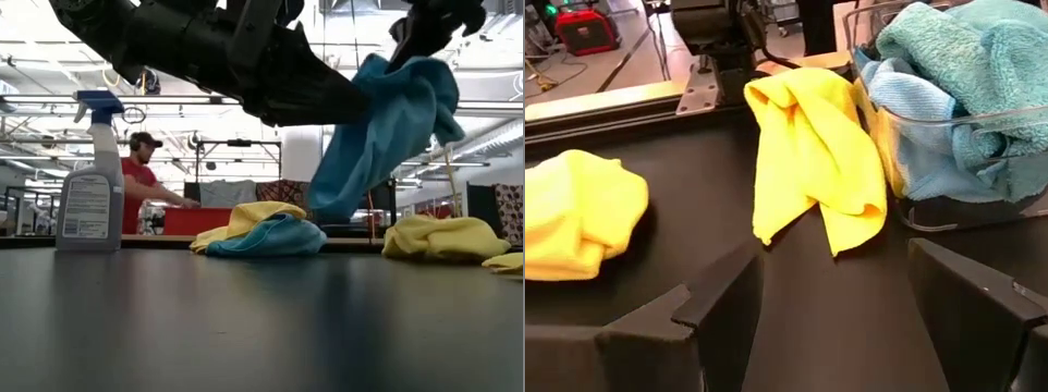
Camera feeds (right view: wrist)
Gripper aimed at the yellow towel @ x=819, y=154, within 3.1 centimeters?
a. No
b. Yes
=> b
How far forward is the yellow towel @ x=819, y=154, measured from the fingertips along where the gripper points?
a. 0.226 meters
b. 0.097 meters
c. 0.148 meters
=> a
